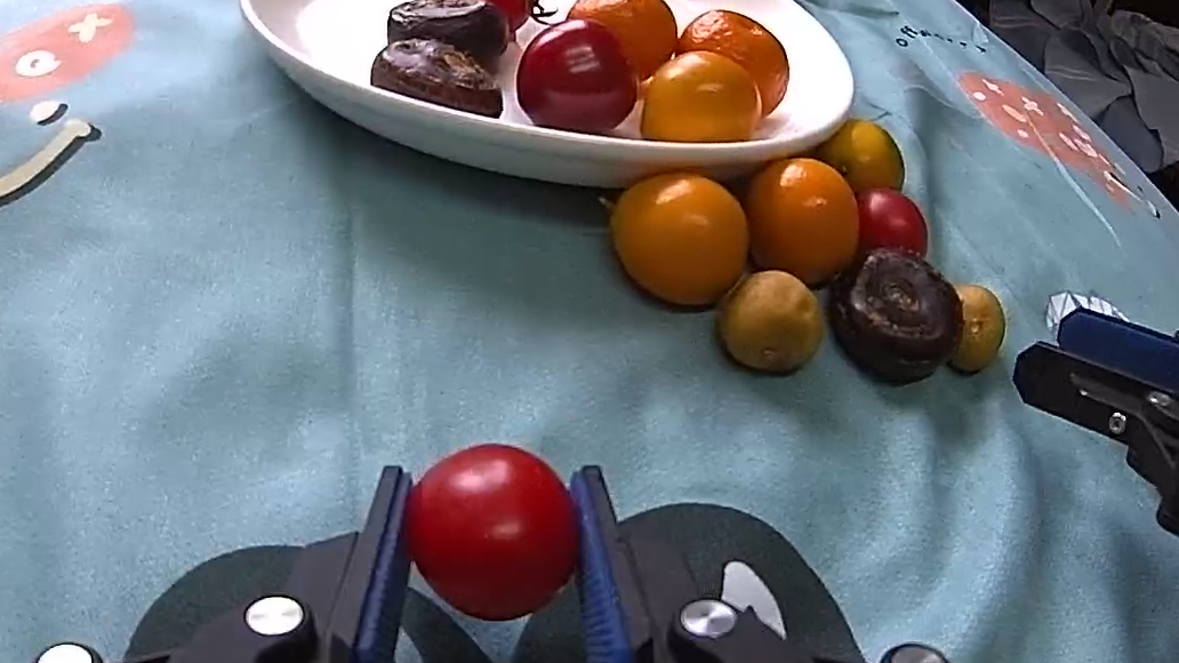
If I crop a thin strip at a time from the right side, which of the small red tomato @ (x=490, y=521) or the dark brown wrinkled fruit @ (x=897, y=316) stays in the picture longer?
The small red tomato.
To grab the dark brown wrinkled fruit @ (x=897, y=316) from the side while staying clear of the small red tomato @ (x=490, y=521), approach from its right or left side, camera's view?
Right.
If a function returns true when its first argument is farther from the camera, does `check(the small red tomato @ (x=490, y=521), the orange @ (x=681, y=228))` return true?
No.
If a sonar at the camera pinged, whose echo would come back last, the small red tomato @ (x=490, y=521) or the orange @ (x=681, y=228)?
The orange.
